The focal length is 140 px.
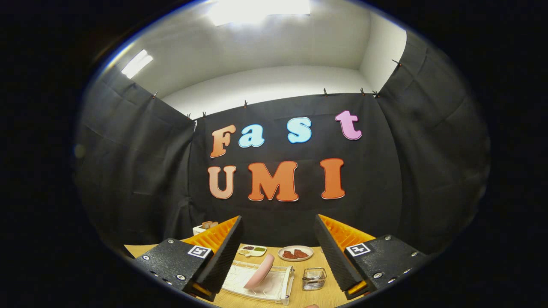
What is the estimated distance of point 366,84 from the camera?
4.784ft

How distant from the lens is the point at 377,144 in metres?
0.79

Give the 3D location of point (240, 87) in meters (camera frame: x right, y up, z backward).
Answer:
(-0.526, 1.142, -1.633)

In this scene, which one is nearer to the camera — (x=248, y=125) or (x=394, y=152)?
(x=394, y=152)

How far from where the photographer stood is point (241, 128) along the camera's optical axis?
42.18 inches

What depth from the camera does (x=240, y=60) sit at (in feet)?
5.05

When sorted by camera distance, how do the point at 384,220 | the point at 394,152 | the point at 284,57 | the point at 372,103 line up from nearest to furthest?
the point at 384,220 → the point at 394,152 → the point at 372,103 → the point at 284,57

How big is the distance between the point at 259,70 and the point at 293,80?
2.117 ft

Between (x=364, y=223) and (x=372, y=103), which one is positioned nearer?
(x=364, y=223)

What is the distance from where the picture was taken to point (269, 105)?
3.561 feet

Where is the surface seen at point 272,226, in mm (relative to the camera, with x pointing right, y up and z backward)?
(-44, -481, -786)

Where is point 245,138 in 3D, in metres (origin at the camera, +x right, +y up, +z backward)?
(-0.251, 0.184, -1.027)

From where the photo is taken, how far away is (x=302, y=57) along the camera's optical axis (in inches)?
61.34

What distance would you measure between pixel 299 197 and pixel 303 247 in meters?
0.35

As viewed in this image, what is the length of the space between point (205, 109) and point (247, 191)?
1.44 m

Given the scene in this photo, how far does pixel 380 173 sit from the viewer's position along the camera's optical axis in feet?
2.42

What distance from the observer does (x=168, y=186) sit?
838 mm

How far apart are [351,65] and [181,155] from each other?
275.7 centimetres

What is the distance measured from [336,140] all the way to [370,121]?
347mm

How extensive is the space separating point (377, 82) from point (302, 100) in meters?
1.42

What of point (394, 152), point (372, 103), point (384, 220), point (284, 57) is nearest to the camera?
point (384, 220)

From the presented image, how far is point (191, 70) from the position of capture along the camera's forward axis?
150.7cm

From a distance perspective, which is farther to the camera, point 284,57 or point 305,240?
point 284,57
